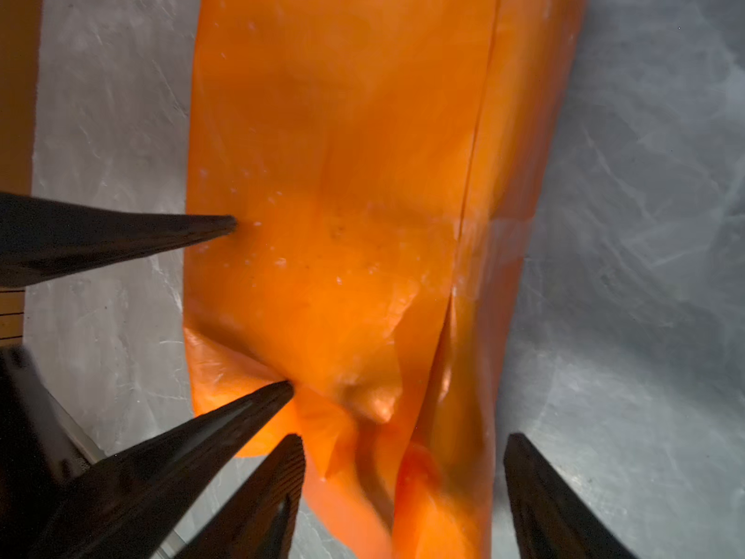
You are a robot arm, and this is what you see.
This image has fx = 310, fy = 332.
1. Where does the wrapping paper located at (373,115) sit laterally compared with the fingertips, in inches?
About 0.4 inches left, I think.
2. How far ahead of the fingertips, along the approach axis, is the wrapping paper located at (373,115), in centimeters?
Around 5.0 centimeters forward.
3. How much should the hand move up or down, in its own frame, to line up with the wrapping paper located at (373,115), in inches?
It's 3.3 inches up in the gripper's frame.
